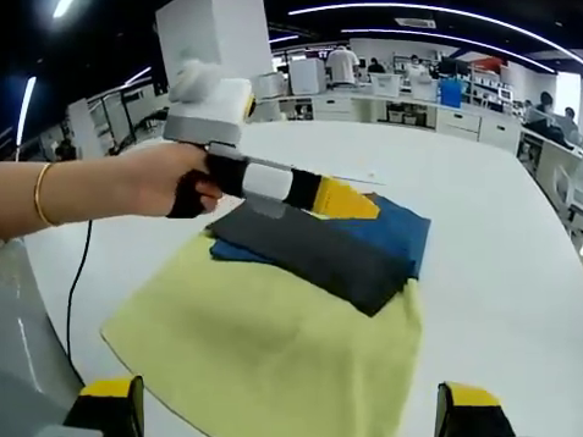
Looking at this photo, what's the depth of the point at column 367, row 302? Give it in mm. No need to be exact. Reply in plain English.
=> Seen from the camera, the point at column 367, row 302 lies at a depth of 261 millimetres.
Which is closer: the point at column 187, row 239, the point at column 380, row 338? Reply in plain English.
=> Comparing the point at column 187, row 239 with the point at column 380, row 338, the nearer to the camera is the point at column 380, row 338.
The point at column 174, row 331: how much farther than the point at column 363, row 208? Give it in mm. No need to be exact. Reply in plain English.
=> The depth gap between the point at column 363, row 208 and the farther point at column 174, row 331 is 74 millimetres.
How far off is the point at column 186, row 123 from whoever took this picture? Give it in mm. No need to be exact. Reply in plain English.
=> Relative to the camera, the point at column 186, row 123 sits at a depth of 182 millimetres.
